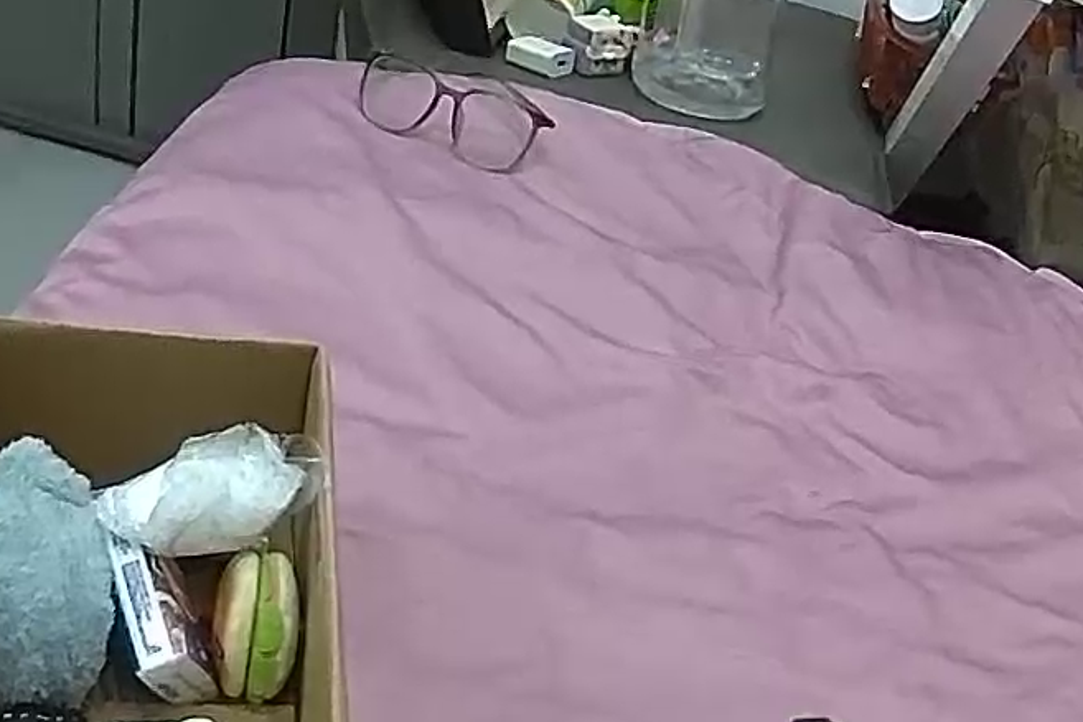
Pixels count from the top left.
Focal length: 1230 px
compared to the fuzzy grey-blue plush, the round burger-shaped toy is more to the right in this shot.
the location of the fuzzy grey-blue plush at column 15, row 590 relative to the crinkled white bag at column 206, row 482, in camera left/right, up/down, forward/back: 6.8 cm to the left, 3.9 cm down and 2.0 cm back
Vertical direction in the photo, the crinkled white bag at column 206, row 482 to the round burger-shaped toy: down.
